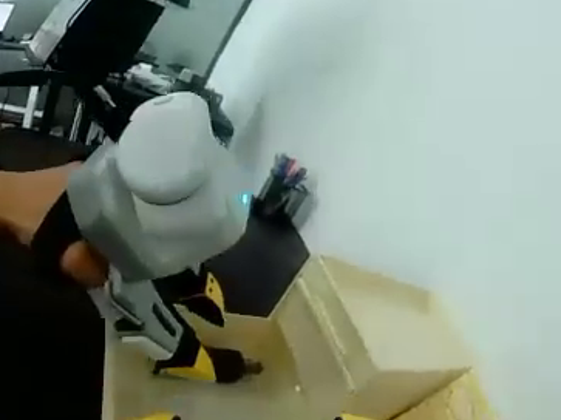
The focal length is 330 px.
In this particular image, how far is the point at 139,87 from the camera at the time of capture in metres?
1.212

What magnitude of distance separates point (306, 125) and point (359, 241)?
1.321 feet

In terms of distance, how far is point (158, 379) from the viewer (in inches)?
10.04

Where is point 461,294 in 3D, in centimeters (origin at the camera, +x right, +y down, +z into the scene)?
(23.3, 9.7, 36.3)

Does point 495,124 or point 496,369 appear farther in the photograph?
point 495,124

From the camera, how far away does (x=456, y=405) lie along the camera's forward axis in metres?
0.237

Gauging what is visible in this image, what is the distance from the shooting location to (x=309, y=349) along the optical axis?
0.878 feet

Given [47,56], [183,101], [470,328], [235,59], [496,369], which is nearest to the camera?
[183,101]

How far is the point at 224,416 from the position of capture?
0.255m

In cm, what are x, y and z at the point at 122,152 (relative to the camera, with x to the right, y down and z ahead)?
(-5.6, -2.3, 10.7)

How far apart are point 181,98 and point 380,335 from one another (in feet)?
0.733

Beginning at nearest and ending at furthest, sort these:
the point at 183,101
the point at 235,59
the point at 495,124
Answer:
1. the point at 183,101
2. the point at 495,124
3. the point at 235,59

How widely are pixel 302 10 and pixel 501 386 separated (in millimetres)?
1365

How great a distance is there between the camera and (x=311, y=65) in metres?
0.939

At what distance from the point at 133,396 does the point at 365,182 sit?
0.506 m

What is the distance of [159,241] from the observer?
0.129m

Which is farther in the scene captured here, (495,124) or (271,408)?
(495,124)

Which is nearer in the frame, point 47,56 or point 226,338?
point 226,338

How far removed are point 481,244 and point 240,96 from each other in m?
1.317

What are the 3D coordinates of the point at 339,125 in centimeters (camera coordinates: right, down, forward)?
(13.3, -19.4, 72.3)

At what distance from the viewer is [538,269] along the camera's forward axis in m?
0.283

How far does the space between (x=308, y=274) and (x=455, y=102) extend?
0.383 metres

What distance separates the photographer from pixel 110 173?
119 millimetres
